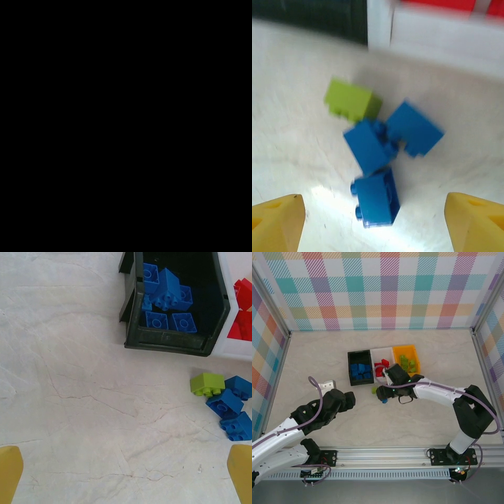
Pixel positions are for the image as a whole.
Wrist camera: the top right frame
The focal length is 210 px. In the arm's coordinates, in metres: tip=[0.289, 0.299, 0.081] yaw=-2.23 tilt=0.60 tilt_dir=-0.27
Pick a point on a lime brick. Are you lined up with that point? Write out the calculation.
Lime brick: at (351, 100)
Spot straight below the gripper: (390, 187)
Gap right in the image ≈ -0.023 m
Gap up in the image ≈ 0.057 m
Image right, in the arm's axes = (cos(yaw), sin(yaw)) = (cos(-2.23), sin(-2.23)) = (-0.612, -0.790)
Image up, in the arm's axes = (-sin(yaw), cos(yaw)) = (0.790, -0.612)
Move = gap right · image right + gap up · image up = -0.023 · (-0.612, -0.790) + 0.057 · (0.790, -0.612) = (0.059, -0.017) m
Goal = tip + move = (0.289, 0.299) + (0.059, -0.017) = (0.348, 0.282) m
Distance to move = √(0.059² + (-0.017)²) = 0.061 m
Lined up (within 0.02 m)? 0.061 ≥ 0.02, so no
